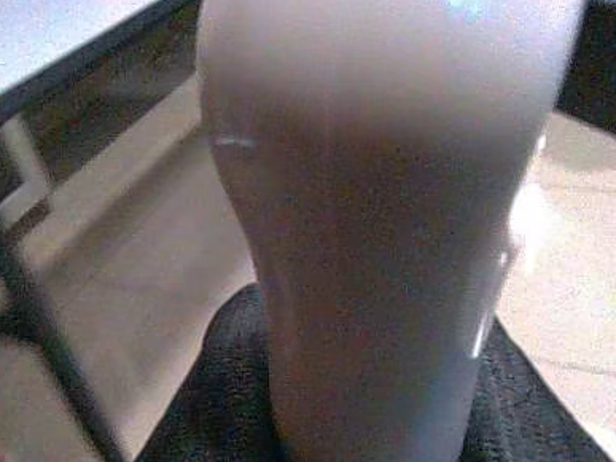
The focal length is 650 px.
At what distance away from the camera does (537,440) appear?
0.06 m

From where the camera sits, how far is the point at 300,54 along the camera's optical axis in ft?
0.20

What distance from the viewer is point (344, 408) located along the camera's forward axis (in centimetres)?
5.6

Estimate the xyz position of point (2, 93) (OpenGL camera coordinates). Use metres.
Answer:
(-0.218, 0.098, -0.462)

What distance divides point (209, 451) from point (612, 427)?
0.99 meters

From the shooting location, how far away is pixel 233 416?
62mm

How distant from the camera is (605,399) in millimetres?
943

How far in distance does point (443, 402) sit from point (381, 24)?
0.03m

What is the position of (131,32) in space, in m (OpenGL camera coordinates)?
(-0.154, 0.171, -0.570)

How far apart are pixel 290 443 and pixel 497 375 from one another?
23mm

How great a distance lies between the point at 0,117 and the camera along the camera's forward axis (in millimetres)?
464

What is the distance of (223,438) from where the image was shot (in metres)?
0.06

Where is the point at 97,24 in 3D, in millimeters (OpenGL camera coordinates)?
(-177, 173, -553)

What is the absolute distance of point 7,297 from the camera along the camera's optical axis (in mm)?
513

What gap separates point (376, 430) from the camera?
0.184ft
